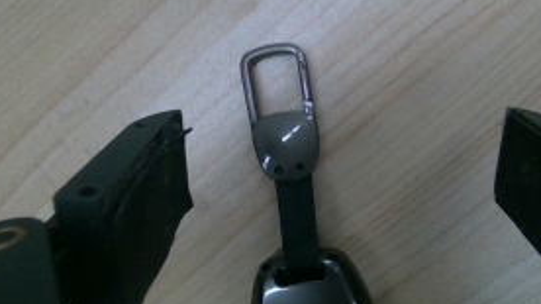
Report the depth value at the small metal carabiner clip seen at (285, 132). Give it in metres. Approx. 0.129 metres
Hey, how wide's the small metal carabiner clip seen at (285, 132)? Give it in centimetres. Approx. 2.0 centimetres
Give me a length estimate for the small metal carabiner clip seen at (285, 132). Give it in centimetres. Approx. 4.4 centimetres
